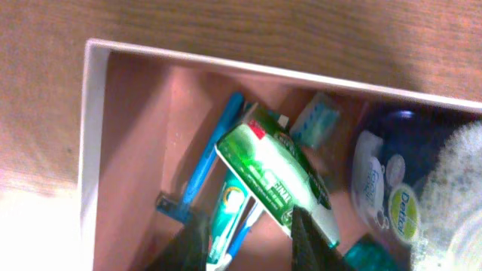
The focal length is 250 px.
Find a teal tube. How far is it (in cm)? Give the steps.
Position in the image: (233, 199)
Opposite edges: (212, 218), (237, 226)
Size in the image = √((237 − 212)² + (226 − 218)²) = 26 px
Physical size ≈ 2.0 cm
Distance from the camera = focal length × physical size / size in the image = 250 × 2.0 / 26 = 19.2 cm
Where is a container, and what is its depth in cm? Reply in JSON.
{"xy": [156, 90], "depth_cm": 16.8}
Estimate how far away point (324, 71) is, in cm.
17.6
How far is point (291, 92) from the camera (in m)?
0.181
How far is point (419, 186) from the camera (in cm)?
9.2
